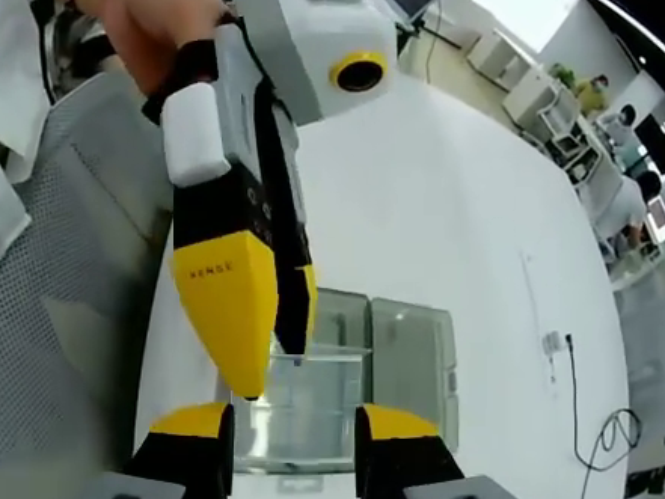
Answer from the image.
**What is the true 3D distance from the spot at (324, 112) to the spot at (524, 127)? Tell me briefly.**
~4.042m

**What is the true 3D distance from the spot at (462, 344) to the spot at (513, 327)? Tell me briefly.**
~0.131m

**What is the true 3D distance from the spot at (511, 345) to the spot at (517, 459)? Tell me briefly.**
~0.177m

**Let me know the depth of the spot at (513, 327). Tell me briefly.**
I'd estimate 0.438m.

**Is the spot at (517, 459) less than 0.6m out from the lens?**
Yes.

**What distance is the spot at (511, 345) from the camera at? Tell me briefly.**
It's 0.420m away.

